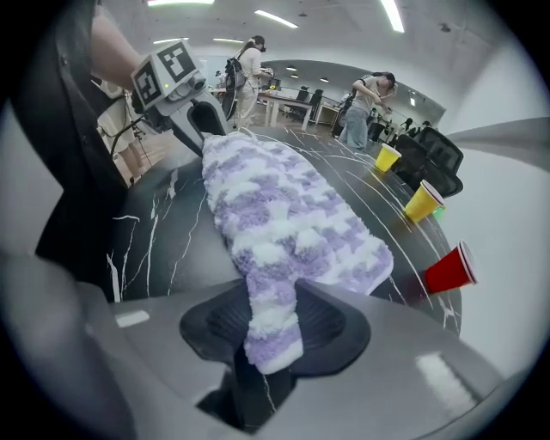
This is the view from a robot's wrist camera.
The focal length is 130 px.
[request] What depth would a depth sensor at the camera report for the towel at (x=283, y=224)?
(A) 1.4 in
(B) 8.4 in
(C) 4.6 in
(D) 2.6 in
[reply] (C) 4.6 in
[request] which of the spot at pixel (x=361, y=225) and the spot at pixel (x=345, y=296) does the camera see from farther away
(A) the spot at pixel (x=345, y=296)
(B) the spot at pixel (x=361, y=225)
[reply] (B) the spot at pixel (x=361, y=225)
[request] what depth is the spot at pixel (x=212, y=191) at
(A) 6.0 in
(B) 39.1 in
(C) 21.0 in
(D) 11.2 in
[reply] (A) 6.0 in
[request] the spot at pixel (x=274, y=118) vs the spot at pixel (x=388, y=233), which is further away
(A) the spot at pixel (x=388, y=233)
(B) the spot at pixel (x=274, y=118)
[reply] (B) the spot at pixel (x=274, y=118)
